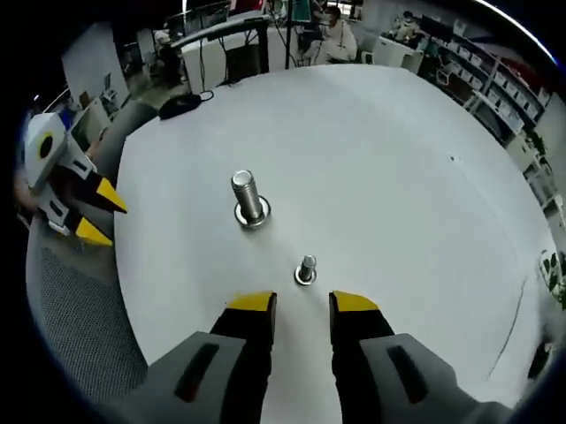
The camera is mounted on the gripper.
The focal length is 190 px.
Q: Pick the nearer of the spot at pixel column 352, row 191 and the spot at pixel column 326, row 341. Answer in a sentence.
A: When the spot at pixel column 352, row 191 and the spot at pixel column 326, row 341 are compared by distance to the camera, the closer is the spot at pixel column 326, row 341.
Q: Is the spot at pixel column 400, row 127 more distant from the camera than 70 centimetres? (yes/no)
A: No
Q: Report the depth value at the spot at pixel column 253, row 86. [centimetres] Answer in a sentence.
A: The spot at pixel column 253, row 86 lies at roughly 37.0 centimetres from the camera.
Q: How far from the spot at pixel column 352, row 191 is the spot at pixel column 400, row 127 (centimetres)? Answer in a sentence.
A: The direct distance between the spot at pixel column 400, row 127 and the spot at pixel column 352, row 191 works out to 21.3 centimetres.
Q: Camera distance of the spot at pixel column 317, row 54 (centimetres)? Answer in a sentence.
A: The distance from the camera to the spot at pixel column 317, row 54 is 146.5 centimetres.
Q: From where this photo was taken, how far away is the spot at pixel column 150, row 232 (centimetres)? Answer in a sentence.
A: The distance from the camera to the spot at pixel column 150, row 232 is 18.7 centimetres.
